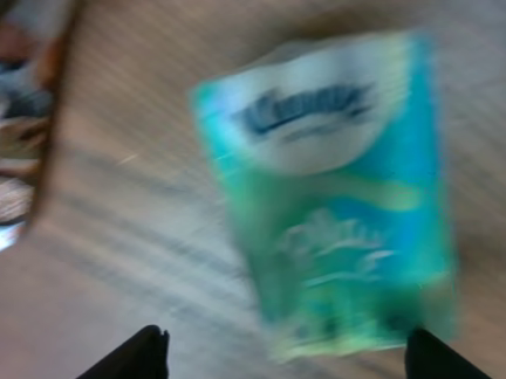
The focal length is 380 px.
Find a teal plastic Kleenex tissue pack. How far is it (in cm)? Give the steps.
Position in the image: (316, 122)
Endpoints: (227, 210), (443, 181)
Size in pixels = √((443 - 227)² + (210 - 181)²) = 218 px
Actual size ≈ 5.0 cm
Distance from the camera = focal length × actual size / size in pixels = 380 × 5.0 / 218 = 8.7 cm
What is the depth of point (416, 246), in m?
0.09
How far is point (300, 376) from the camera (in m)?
0.14
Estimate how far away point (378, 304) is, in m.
0.09
